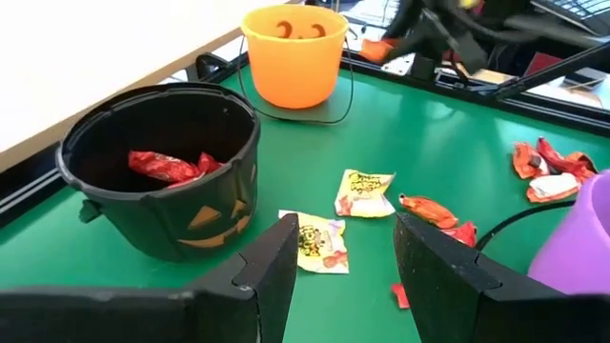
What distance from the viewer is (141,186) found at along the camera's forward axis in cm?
37.3

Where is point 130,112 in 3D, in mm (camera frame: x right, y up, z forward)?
(-194, 68, 336)

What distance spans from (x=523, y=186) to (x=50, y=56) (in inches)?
34.92

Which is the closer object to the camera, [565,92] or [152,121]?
[152,121]

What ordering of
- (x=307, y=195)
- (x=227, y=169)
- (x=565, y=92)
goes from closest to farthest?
(x=227, y=169), (x=307, y=195), (x=565, y=92)

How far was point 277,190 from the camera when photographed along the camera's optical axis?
1.367 feet

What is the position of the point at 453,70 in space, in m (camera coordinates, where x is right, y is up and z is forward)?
(0.302, 0.216, 0.638)

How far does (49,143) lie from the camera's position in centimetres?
45.9

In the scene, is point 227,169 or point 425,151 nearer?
point 227,169

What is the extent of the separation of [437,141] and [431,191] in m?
0.119

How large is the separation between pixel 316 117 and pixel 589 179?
0.372 metres

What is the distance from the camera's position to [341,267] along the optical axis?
336 mm

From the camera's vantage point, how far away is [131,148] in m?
0.350

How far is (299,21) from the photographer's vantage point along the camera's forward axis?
57.7 centimetres

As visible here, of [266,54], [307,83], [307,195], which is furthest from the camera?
[307,83]

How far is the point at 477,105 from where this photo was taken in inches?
23.27

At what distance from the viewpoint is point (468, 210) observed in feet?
1.324

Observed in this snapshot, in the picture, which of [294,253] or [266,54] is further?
[266,54]

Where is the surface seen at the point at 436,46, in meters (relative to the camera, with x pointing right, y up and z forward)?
(0.156, 0.157, 0.374)

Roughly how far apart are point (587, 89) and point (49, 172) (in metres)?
0.990

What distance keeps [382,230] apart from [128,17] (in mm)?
841

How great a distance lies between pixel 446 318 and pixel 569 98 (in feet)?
2.452

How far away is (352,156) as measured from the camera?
1.545 feet
